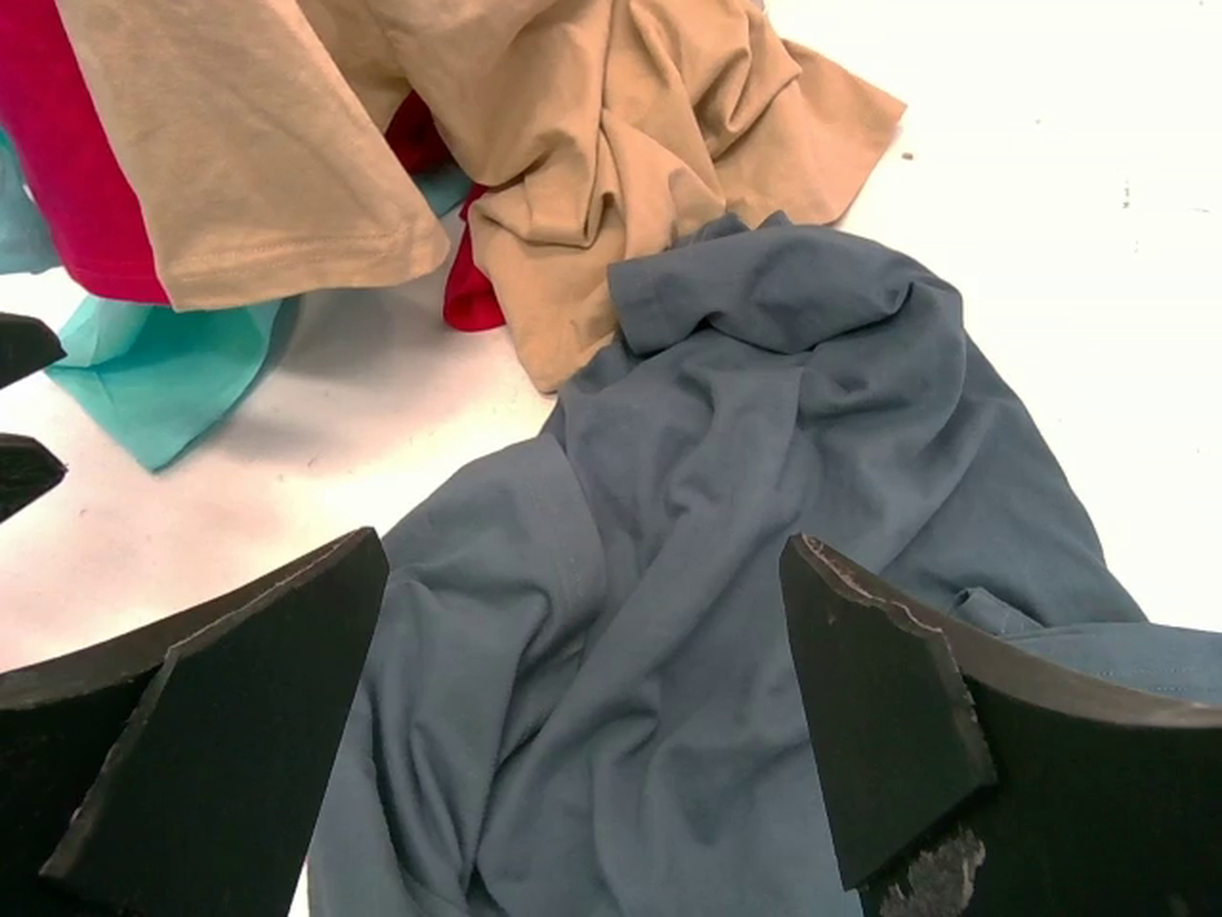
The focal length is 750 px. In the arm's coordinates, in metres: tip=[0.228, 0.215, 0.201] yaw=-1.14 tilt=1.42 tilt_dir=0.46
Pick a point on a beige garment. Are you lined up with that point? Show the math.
Beige garment: pixel (617, 123)
Spot straight below the gripper: (686, 721)
Gap right in the picture: about -0.016 m
Gap up in the picture: about 0.293 m
Picture right, in the arm's axes = (cos(yaw), sin(yaw)) = (cos(-1.14), sin(-1.14)) = (0.418, -0.909)
Picture up, in the arm's axes = (-sin(yaw), cos(yaw)) = (0.909, 0.418)
Move = gap right * picture right + gap up * picture up = -0.016 * (0.418, -0.909) + 0.293 * (0.909, 0.418) = (0.260, 0.137) m
New position = tip + move = (0.228, 0.215) + (0.260, 0.137) = (0.488, 0.352) m
Length of the move = sqrt(0.260^2 + 0.137^2) = 0.294 m
Lined up (within 0.02 m)? 0.294 >= 0.02, so no
